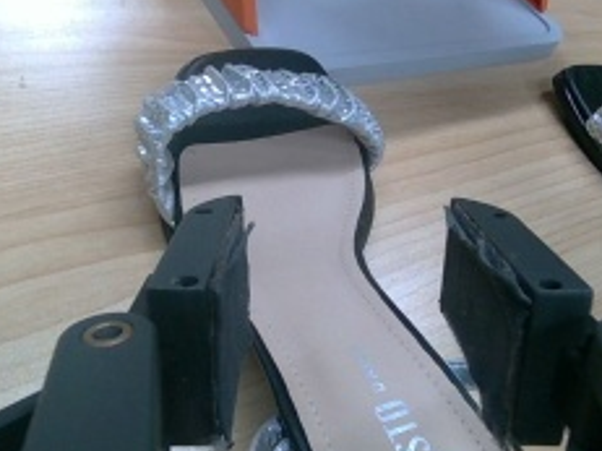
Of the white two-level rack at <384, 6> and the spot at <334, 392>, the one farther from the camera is the white two-level rack at <384, 6>.
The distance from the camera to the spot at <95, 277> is 7.6 in.
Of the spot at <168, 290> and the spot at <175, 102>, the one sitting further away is the spot at <175, 102>.
